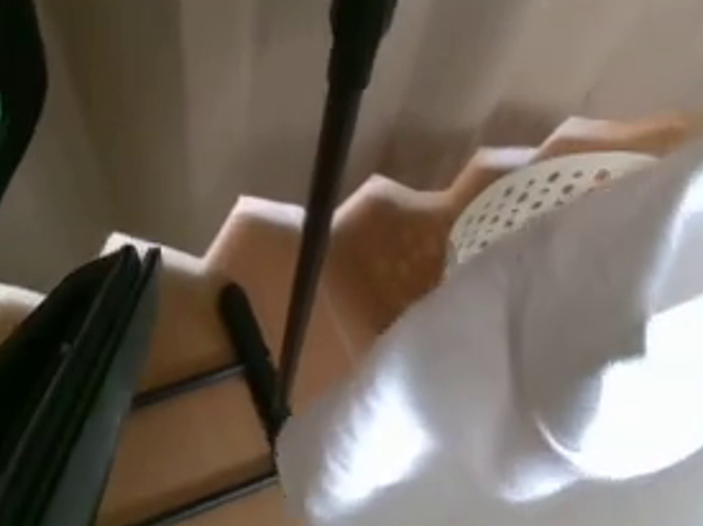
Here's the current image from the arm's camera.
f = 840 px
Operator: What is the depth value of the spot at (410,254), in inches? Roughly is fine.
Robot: 52 inches
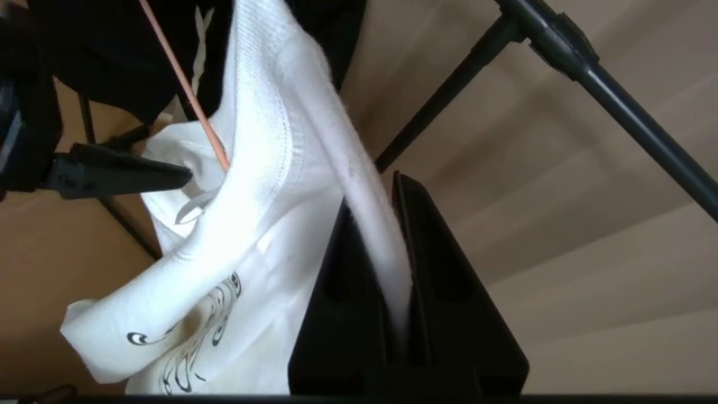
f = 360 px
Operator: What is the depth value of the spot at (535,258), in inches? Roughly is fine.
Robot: 29 inches
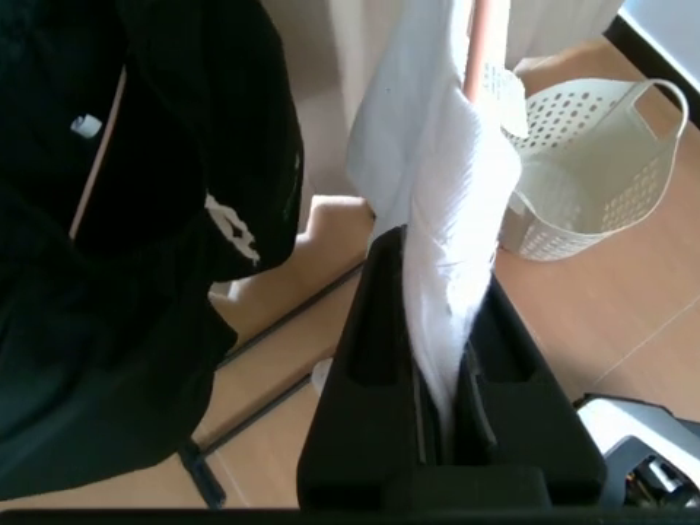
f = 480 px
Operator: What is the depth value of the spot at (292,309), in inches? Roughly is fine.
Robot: 50 inches
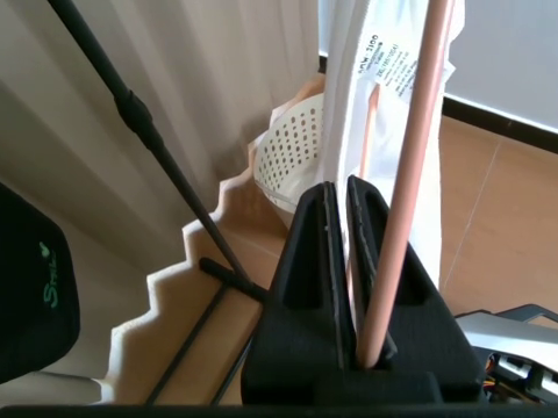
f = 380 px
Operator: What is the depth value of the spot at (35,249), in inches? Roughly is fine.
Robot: 22 inches
